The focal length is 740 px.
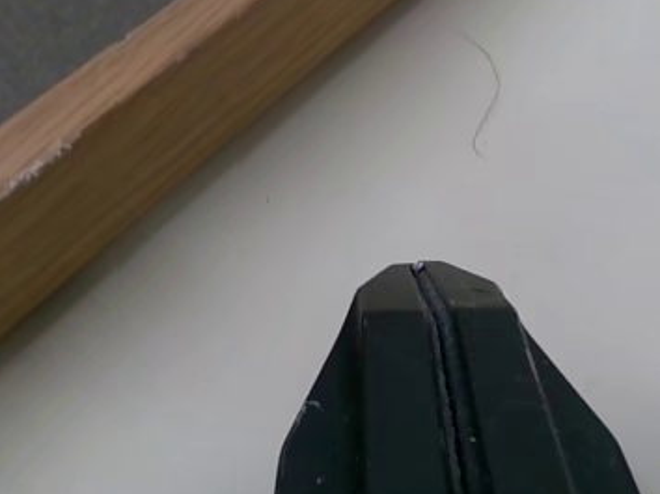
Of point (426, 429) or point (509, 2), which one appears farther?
point (509, 2)

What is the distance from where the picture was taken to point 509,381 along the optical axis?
0.221 feet

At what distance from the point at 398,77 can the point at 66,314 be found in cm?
7.4

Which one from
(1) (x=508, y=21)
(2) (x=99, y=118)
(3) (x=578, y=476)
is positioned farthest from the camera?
(1) (x=508, y=21)

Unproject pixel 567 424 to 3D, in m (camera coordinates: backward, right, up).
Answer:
(-0.066, 0.021, -0.016)

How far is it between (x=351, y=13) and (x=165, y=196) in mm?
47

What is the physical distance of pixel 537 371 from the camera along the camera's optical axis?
0.070 m

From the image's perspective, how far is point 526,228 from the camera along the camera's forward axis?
0.397 ft

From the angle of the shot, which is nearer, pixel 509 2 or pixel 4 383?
pixel 4 383

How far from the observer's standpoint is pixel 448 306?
0.076 m

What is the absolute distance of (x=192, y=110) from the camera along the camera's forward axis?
114 millimetres

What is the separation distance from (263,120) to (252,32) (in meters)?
0.023

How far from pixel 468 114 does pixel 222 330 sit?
61 mm

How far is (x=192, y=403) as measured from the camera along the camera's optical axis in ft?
0.349

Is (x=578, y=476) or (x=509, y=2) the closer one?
(x=578, y=476)

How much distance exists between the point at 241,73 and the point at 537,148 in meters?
0.054

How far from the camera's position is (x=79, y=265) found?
0.367ft

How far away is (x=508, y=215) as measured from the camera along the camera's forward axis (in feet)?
0.403

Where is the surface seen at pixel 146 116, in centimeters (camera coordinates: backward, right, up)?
(-10.6, -2.6, 1.9)

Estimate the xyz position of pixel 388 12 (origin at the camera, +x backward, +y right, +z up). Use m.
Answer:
(-0.151, 0.012, 0.049)

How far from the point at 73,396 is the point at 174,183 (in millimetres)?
36

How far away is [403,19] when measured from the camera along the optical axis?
150 mm

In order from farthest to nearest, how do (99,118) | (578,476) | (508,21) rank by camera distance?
1. (508,21)
2. (99,118)
3. (578,476)
